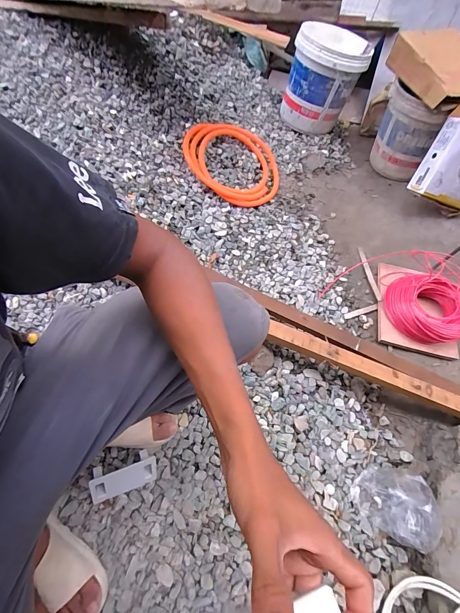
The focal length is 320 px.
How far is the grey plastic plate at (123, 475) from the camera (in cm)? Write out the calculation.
Opposite edges: (88, 488), (156, 464)
True size ≈ 13.9 cm
Apparent size = √((156 − 88)² + (488 − 464)²) = 72 px
Distance from the camera = focal length × true size / apparent size = 320 × 13.9 / 72 = 61.8 cm
